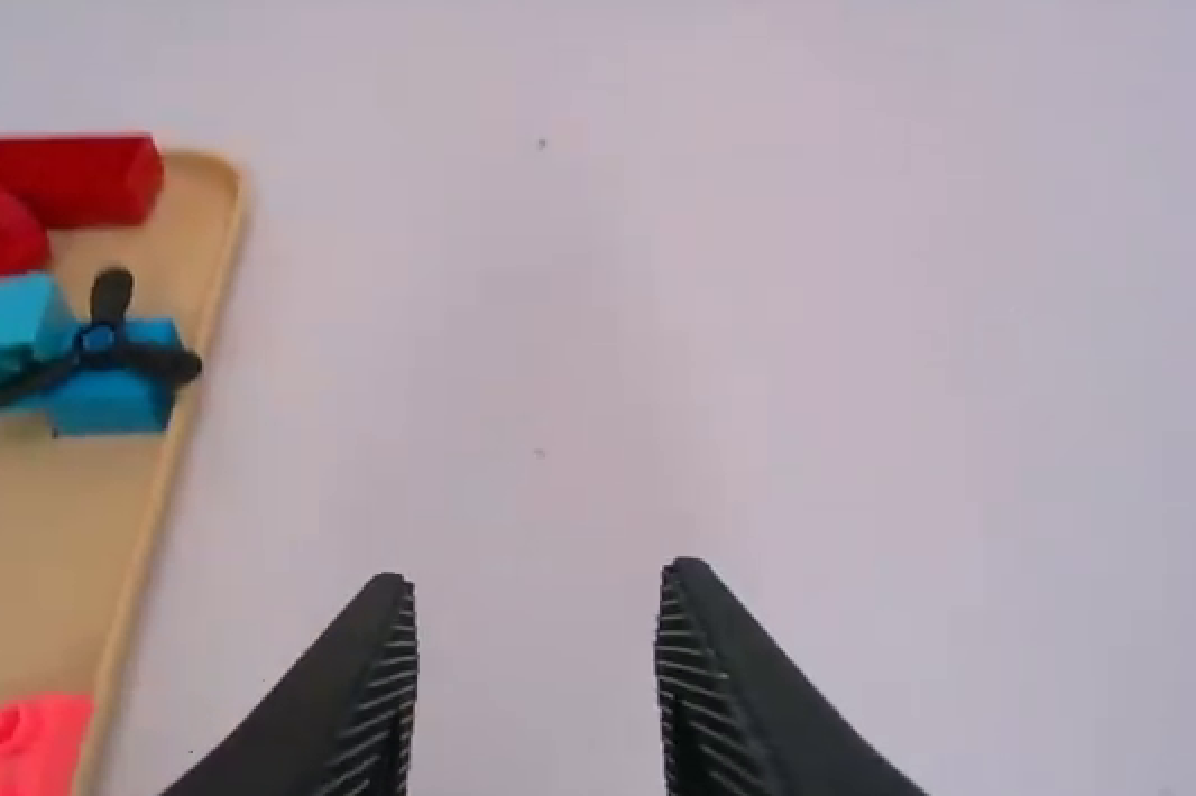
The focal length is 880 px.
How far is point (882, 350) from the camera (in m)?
0.298
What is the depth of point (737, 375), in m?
0.290
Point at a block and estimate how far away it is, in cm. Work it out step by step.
Pixel: (79, 180)
Edges: (60, 135), (60, 227)
Apparent span = 227 - 135 = 92 px
Physical span ≈ 3.6 cm
Distance from the camera = focal length × physical span / apparent span = 880 × 3.6 / 92 = 34.4 cm
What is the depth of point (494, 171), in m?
0.366
